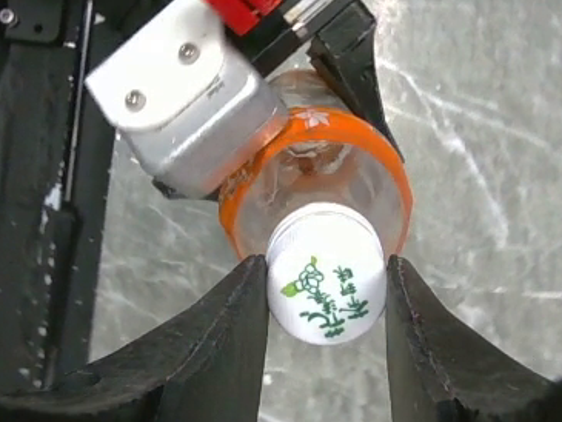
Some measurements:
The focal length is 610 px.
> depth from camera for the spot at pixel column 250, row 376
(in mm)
Somewhere near 124 millimetres.
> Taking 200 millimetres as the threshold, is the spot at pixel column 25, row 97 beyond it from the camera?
Yes.
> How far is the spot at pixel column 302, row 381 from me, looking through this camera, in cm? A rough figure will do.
I'd estimate 47 centimetres.
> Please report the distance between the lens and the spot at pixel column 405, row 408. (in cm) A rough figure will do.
About 10 centimetres.
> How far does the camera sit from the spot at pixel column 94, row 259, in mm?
Looks like 475 millimetres.
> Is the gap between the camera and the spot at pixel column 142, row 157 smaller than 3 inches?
No.
